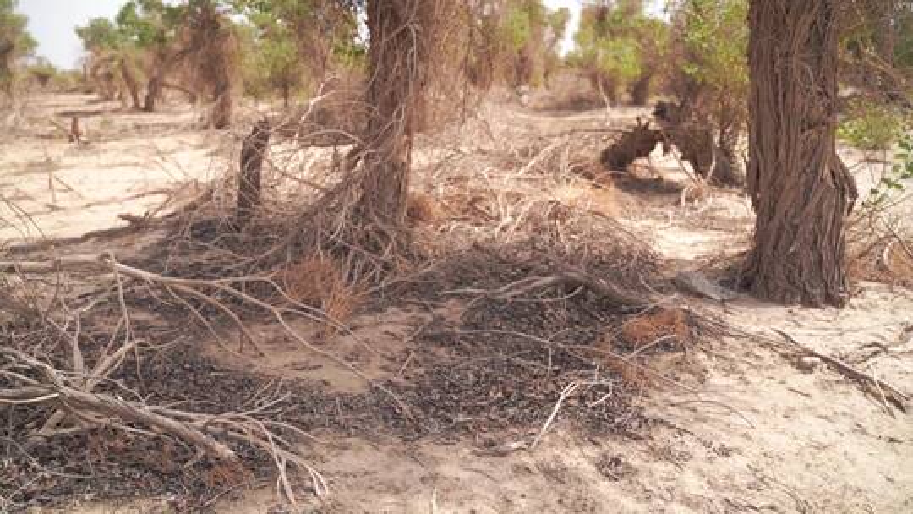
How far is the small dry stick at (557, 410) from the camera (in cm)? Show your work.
Endpoints: (575, 381), (529, 447)
Real span ≈ 32.3 cm
Apparent span = √((575 − 529)² + (447 − 381)²) = 80 px
Focal length ≈ 740 px
Depth = focal length × real span / apparent span = 740 × 32.3 / 80 = 298.8 cm
